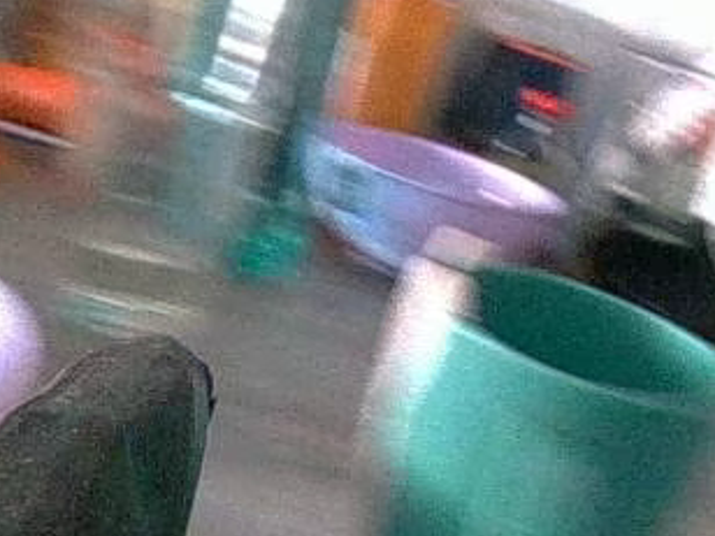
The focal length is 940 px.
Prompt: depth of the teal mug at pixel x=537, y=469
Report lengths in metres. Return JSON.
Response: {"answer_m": 0.192}

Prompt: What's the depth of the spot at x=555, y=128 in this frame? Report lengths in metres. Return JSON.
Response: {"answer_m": 0.605}

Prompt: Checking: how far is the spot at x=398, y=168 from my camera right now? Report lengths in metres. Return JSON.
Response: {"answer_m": 0.580}

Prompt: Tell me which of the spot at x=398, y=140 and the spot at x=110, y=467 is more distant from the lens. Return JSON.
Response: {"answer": "spot at x=398, y=140"}

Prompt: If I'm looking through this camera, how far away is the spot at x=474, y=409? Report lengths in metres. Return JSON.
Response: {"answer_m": 0.201}

